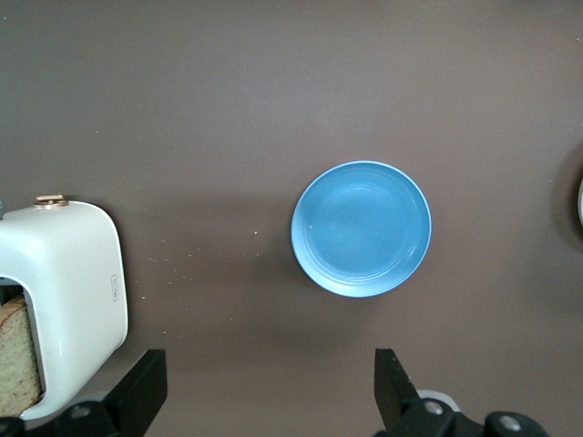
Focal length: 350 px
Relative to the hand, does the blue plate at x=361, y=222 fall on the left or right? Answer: right
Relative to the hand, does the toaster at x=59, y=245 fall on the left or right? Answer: left
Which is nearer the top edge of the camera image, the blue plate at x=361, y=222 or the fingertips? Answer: the blue plate at x=361, y=222
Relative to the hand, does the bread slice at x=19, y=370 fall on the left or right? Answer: left
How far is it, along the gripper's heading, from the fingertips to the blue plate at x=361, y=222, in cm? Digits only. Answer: 35.5
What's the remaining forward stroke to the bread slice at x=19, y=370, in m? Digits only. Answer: 0.193
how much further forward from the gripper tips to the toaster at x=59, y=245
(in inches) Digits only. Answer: 8.5
